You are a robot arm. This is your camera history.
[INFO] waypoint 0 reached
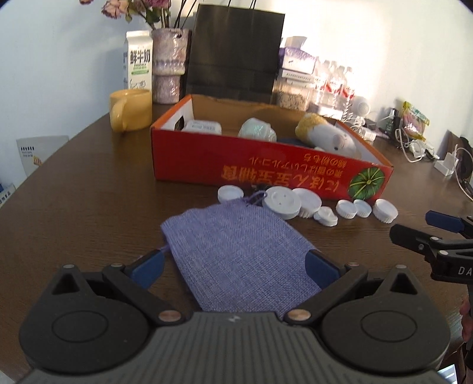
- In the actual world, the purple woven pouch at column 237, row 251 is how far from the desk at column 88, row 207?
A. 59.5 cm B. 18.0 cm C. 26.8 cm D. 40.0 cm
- B
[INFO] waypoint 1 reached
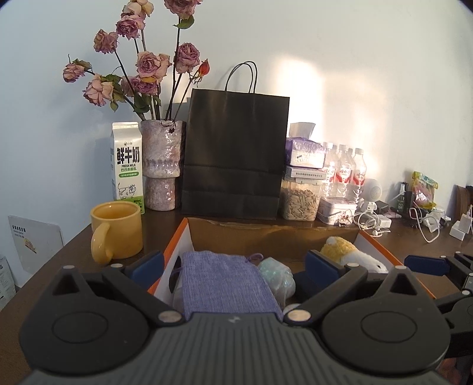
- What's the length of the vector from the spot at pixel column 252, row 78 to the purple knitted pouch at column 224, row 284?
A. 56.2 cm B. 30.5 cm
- A
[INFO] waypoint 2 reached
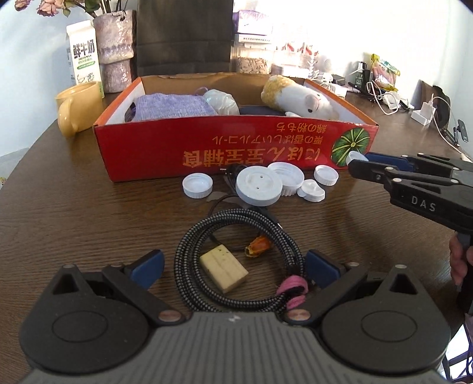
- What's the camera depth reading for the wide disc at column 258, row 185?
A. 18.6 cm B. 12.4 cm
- A
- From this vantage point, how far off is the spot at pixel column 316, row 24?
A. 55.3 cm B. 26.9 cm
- A
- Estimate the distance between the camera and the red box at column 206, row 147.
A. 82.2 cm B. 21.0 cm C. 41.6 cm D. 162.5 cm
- B
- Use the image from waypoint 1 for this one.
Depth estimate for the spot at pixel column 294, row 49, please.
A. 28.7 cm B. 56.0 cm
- B
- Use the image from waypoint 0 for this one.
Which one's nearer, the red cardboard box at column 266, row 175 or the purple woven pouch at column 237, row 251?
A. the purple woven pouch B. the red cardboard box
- A
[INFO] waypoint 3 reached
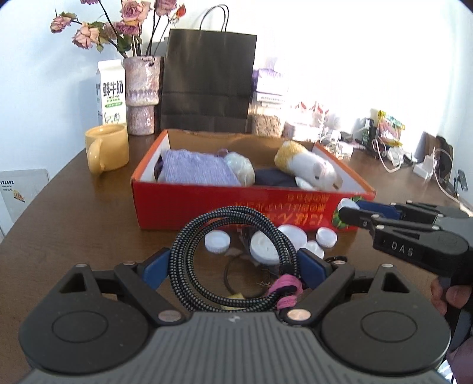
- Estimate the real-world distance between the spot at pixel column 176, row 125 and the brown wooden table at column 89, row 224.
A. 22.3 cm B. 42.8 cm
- B
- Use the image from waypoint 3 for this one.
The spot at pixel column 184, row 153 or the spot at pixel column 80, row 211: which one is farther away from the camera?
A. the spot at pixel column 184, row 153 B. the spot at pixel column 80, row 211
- A
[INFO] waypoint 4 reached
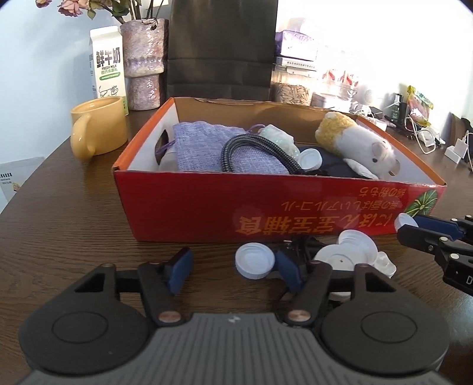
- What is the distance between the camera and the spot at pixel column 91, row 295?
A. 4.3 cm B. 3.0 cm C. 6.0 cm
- C
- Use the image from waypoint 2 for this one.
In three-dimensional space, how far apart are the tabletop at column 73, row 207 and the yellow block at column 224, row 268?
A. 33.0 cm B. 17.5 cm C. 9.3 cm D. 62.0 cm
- B
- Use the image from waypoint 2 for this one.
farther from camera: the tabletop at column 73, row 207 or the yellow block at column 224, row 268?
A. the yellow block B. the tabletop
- B
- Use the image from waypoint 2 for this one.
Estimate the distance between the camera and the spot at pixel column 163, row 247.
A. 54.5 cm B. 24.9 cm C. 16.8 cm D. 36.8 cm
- C
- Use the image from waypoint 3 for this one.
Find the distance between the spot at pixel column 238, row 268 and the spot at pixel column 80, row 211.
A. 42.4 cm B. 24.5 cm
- B
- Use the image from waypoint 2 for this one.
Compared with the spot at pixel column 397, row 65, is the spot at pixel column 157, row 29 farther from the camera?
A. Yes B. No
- B
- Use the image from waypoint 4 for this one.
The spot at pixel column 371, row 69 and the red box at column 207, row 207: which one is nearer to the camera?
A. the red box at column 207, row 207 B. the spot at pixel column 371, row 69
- A
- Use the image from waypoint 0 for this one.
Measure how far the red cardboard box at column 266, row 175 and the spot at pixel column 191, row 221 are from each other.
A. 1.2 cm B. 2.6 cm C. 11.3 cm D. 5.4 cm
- C
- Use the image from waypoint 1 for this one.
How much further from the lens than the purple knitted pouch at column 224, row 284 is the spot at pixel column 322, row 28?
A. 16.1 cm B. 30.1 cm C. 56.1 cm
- B
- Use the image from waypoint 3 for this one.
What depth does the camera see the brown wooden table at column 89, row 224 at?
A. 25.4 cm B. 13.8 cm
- A
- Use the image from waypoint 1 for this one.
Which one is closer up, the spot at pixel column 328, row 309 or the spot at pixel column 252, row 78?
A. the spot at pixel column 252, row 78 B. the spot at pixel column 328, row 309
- B
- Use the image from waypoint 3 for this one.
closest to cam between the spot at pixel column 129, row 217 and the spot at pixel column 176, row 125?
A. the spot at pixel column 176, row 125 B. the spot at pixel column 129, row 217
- B
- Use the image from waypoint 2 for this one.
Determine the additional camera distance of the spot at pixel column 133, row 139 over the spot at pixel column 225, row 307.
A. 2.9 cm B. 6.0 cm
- B
